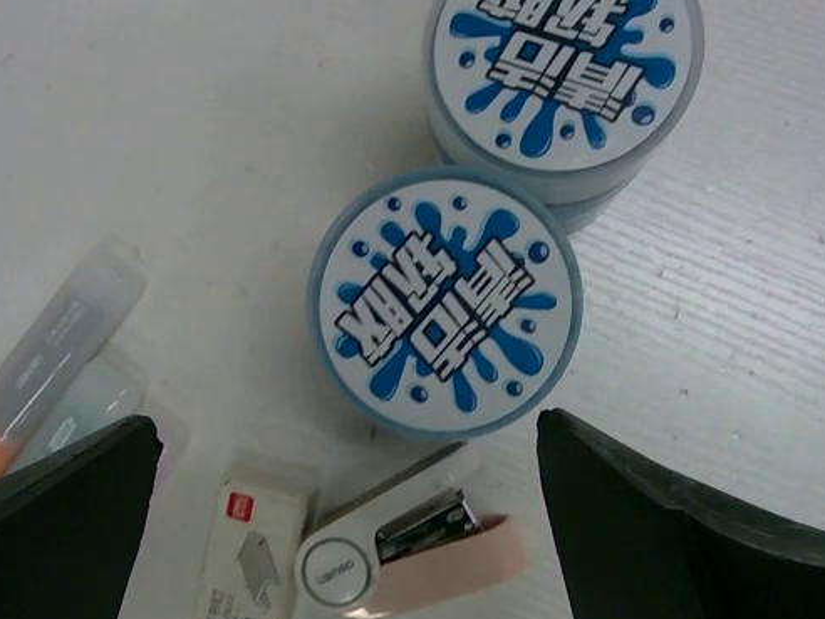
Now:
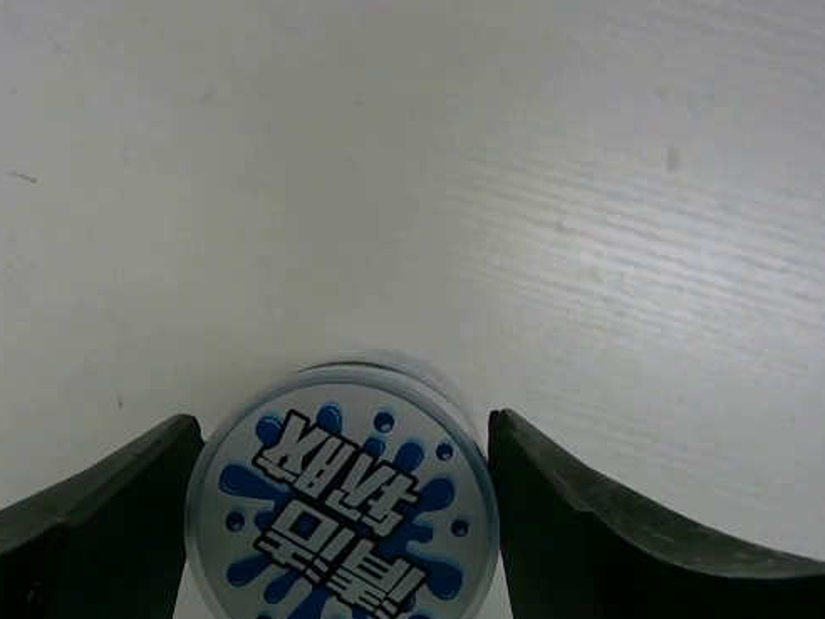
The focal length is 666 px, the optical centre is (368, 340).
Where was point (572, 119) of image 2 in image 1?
out of view
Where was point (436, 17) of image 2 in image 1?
out of view
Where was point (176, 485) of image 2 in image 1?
on the gripper
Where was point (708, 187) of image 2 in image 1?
out of view
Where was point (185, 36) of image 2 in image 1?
out of view
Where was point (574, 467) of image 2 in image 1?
on the gripper
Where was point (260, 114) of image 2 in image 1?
out of view
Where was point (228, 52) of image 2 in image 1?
out of view
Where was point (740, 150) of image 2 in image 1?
out of view
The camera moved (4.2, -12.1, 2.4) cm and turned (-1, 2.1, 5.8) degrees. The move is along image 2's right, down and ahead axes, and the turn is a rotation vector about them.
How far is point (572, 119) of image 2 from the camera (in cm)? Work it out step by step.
Match in image 1: out of view, so can't triangulate
Depth by eye ~ 19.8 cm
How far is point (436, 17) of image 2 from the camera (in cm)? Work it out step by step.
Match in image 1: out of view, so can't triangulate
Depth by eye ~ 20.3 cm
